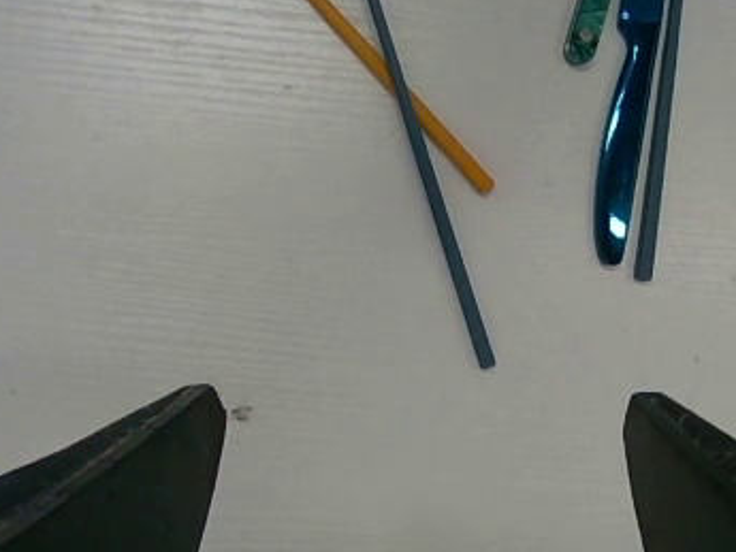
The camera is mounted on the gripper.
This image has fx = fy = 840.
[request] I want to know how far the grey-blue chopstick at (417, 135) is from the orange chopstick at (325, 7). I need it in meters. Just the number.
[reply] 0.061
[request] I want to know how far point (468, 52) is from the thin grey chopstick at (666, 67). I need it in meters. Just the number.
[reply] 0.086
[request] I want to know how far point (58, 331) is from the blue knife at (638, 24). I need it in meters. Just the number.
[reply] 0.263
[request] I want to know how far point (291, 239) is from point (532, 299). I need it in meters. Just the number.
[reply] 0.101
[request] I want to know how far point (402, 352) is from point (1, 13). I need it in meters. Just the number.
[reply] 0.196
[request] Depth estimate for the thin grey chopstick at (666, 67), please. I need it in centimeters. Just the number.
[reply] 34.6
